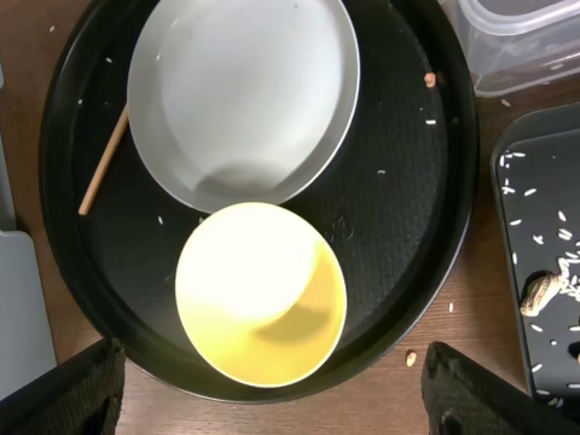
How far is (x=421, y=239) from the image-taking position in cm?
26.2

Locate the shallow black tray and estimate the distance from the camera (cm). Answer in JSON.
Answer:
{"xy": [527, 218], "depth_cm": 24.3}

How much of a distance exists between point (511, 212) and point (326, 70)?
5.96 inches

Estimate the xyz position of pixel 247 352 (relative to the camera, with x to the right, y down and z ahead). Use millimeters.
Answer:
(-29, 91, 264)

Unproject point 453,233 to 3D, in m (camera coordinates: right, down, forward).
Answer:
(0.097, 0.010, 0.239)

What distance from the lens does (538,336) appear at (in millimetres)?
244

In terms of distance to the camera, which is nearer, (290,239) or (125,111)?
(290,239)

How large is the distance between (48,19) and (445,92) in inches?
14.74

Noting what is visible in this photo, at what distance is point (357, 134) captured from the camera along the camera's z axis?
0.899 ft

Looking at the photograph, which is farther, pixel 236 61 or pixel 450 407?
pixel 236 61

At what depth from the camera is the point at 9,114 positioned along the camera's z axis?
391 millimetres

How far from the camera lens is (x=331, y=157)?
26.9 centimetres

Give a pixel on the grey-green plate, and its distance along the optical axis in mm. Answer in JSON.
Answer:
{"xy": [242, 98], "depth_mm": 300}

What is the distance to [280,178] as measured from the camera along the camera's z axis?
11.46 inches

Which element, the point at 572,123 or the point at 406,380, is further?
the point at 406,380

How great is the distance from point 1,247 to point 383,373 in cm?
35.8

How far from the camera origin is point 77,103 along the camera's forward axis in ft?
1.17

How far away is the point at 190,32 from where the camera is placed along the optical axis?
308 millimetres

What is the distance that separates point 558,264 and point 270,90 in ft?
0.72
